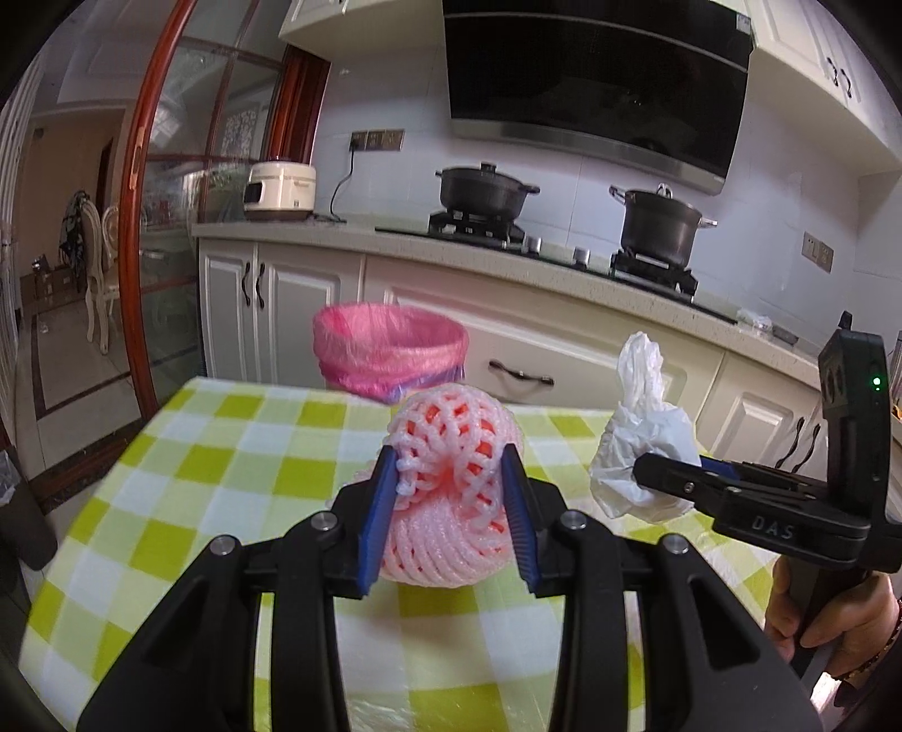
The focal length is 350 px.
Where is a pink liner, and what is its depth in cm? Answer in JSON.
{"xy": [389, 349], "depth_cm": 45.0}
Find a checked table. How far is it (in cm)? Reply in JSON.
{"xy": [226, 479], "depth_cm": 27.4}
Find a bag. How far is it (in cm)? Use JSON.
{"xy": [643, 451], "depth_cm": 17.9}
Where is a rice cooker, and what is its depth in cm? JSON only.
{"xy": [279, 191], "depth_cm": 100.7}
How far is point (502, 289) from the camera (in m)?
0.608
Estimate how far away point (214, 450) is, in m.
0.303
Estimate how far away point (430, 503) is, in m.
0.118
